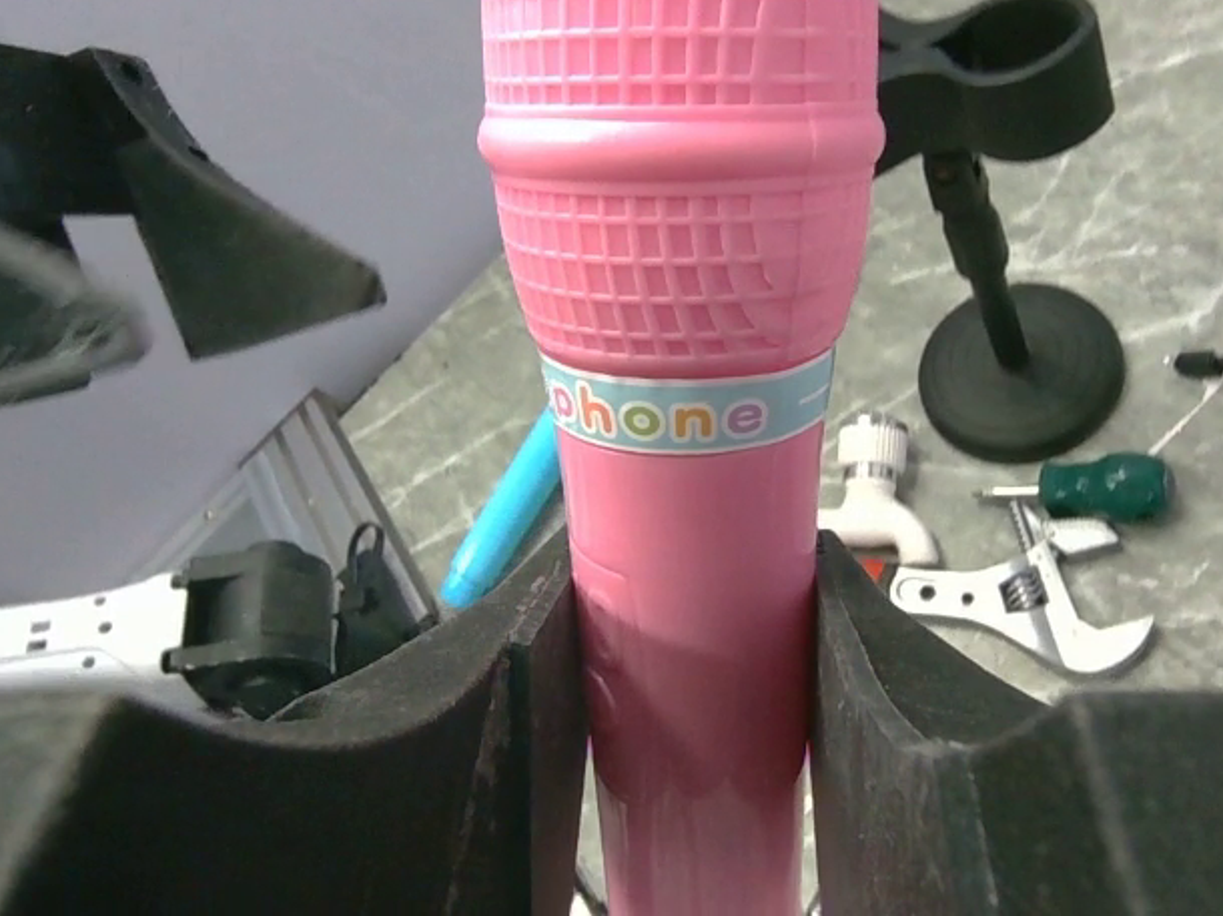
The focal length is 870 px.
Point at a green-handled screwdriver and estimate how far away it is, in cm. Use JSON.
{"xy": [1119, 486], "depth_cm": 41.1}
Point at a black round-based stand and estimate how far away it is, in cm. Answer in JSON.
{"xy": [1019, 413], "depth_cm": 46.2}
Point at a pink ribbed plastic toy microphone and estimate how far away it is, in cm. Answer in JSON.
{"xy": [682, 125], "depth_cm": 8.0}
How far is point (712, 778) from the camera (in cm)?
11.8
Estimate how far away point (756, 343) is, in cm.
9.3
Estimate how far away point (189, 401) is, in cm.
70.5
